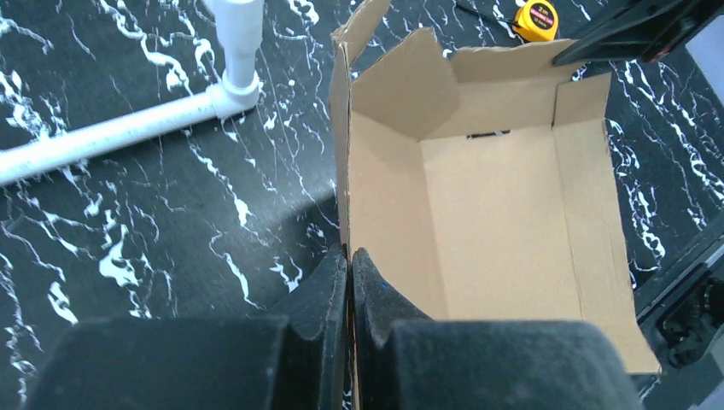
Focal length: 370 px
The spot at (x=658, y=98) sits 553mm from the camera.
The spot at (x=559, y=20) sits 531mm from the camera.
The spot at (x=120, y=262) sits 346mm from the camera.
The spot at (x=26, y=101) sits 349mm from the camera.
